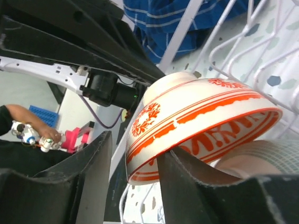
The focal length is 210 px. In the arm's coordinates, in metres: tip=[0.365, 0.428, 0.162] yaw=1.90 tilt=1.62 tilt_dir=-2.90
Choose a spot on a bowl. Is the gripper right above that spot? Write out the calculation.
Bowl: at (209, 121)
Where the gripper would land: (265, 177)
Gap right in the picture: about 0.057 m, ignoring height (the point only appears left of the landing spot because of the viewpoint)
Gap up in the picture: about -0.028 m, ignoring height (the point only appears above the landing spot because of the viewpoint)
Picture right, in the arm's axes = (cos(yaw), sin(yaw)) = (cos(1.90), sin(1.90)) = (-0.323, 0.946)
Picture up, in the arm's axes = (-sin(yaw), cos(yaw)) = (-0.946, -0.323)
Move = gap right * picture right + gap up * picture up = 0.057 * (-0.323, 0.946) + (-0.028) * (-0.946, -0.323) = (0.008, 0.063) m
Goal = tip + move = (0.365, 0.428) + (0.008, 0.063) = (0.373, 0.491) m
Length of the move = sqrt(0.008^2 + 0.063^2) = 0.064 m
Lined up (within 0.02 m)? 0.064 >= 0.02, so no
